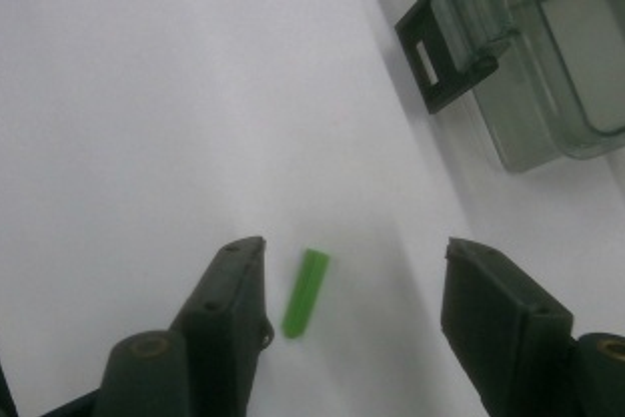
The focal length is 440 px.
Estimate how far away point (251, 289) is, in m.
0.087
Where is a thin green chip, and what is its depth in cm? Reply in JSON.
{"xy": [315, 263], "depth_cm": 12.7}
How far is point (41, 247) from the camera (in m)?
0.128
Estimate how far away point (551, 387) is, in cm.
7.1
